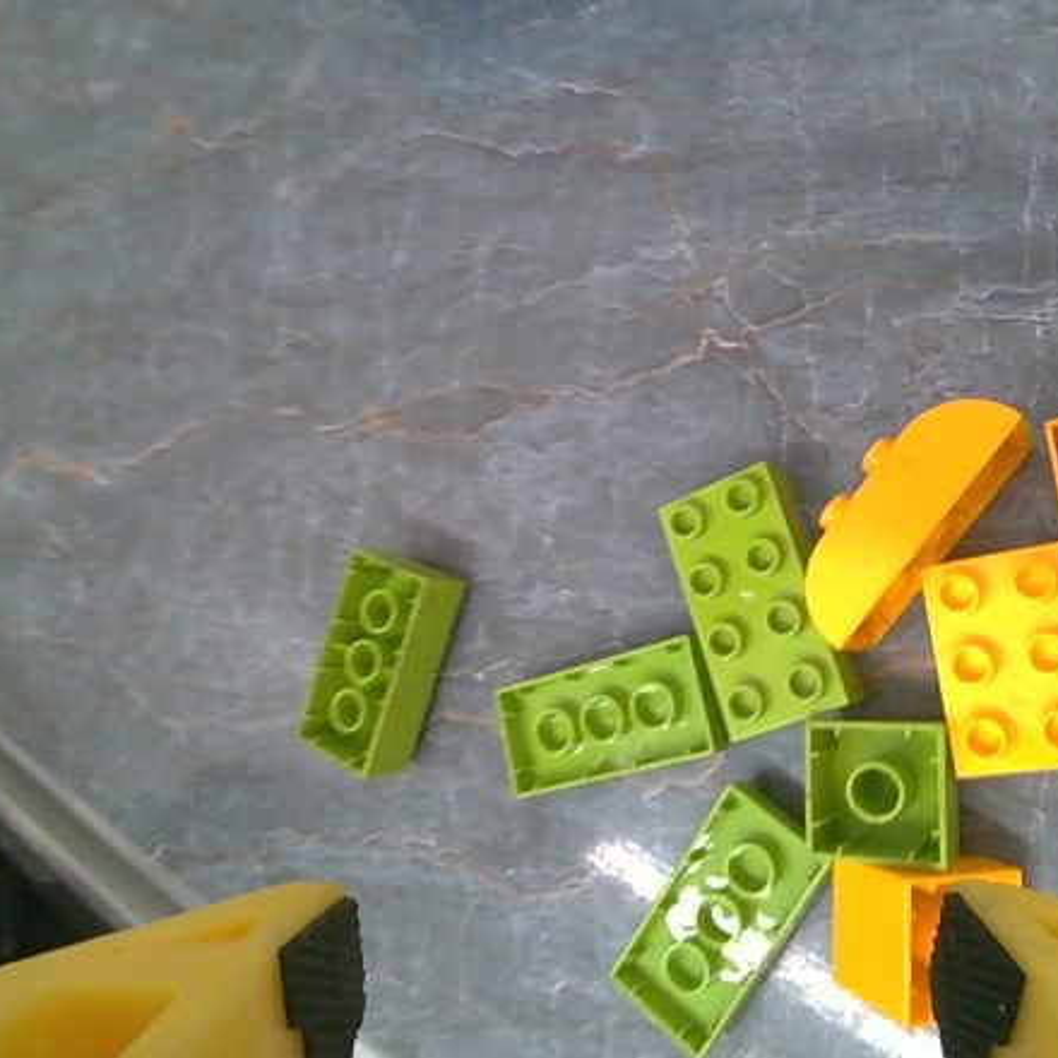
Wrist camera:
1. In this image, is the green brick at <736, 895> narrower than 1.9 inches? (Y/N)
Y
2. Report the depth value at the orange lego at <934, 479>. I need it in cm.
Estimated at 20.3 centimeters.
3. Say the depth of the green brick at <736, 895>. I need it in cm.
23.9 centimeters, roughly.
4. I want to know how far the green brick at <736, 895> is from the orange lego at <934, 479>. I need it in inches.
It's about 4.5 inches.
